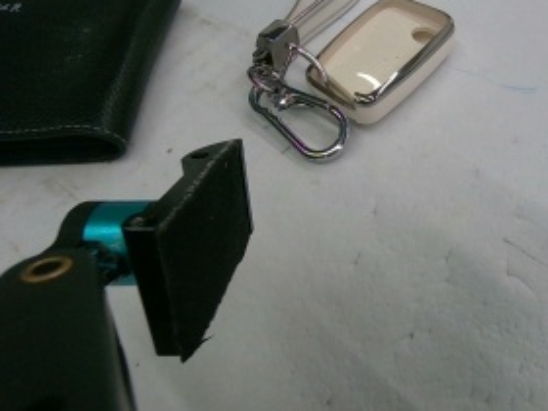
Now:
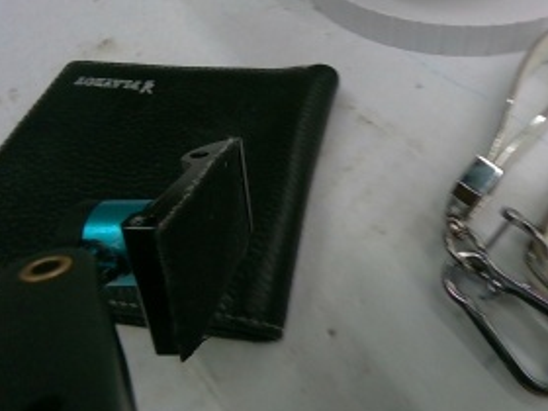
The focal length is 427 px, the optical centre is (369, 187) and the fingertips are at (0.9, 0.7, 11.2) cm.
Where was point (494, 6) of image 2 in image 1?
out of view
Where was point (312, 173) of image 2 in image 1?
[154, 50]
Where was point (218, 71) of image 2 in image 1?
out of view
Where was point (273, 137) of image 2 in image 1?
[120, 25]
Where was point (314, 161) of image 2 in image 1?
[158, 46]
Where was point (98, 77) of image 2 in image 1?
out of view
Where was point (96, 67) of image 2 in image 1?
out of view
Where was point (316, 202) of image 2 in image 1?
[161, 75]
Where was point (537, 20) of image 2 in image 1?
out of view
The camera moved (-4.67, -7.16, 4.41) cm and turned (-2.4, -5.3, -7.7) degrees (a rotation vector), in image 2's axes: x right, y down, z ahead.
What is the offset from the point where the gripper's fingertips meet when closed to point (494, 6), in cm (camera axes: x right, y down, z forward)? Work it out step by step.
Same point in image 1: out of view, so can't triangulate
Depth ~ 17.7 cm
Right of the camera = (x - centre x) * depth / focal length = (494 - 369) * 17.7 / 427 = 5.2 cm
Down from the camera = (y - centre y) * depth / focal length = (6 - 187) * 17.7 / 427 = -7.5 cm
From the fingertips = (right, down, depth) - fingertips = (5.2, -7.5, 17.7) - (0.9, 0.7, 11.2) = (4.3, -8.2, 6.5) cm
Between the fingers? no
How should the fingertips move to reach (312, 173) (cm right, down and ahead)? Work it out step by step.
Same point in image 1: (154, 50)
Lens distortion: small
Corrected for the turn = (154, 50) rotated by (2.4, 5.3, 7.7) degrees = (219, 11)
Disparity in y = 11 - 173 = -162 px
Pixels from centre = 11 - 187 = -176 px
Depth = (focal length * move down - pixels from centre * move ahead) / disparity = (427 * (-7.16) - (-176) * 4.41) / (-162) = (-3057.32 - (-776.16)) / (-162) = -2281.16 / (-162) = 14.1 cm
Right of the camera = (x - centre x) * depth / focal length = (312 - 369) * 14.1 / 427 = -1.9 cm
Down from the camera = (y - centre y) * depth / focal length = (173 - 187) * 14.1 / 427 = -0.5 cm
From the fingertips = (right, down, depth) - fingertips = (-1.9, -0.5, 14.1) - (0.9, 0.7, 11.2) = (-2.8, -1.2, 2.9) cm
Between the fingers? no
